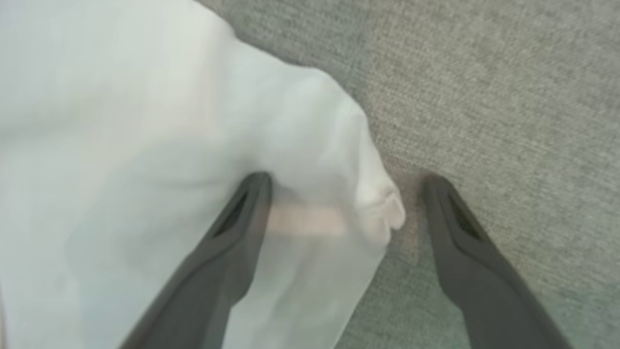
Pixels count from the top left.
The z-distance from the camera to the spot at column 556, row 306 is 101 mm.
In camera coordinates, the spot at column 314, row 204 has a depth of 96 mm.
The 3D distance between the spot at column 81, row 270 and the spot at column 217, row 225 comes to 42 mm.
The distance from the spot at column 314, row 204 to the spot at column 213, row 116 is 32 mm.
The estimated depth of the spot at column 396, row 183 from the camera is 94 mm.
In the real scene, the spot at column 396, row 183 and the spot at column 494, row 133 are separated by 27 mm, point to point.
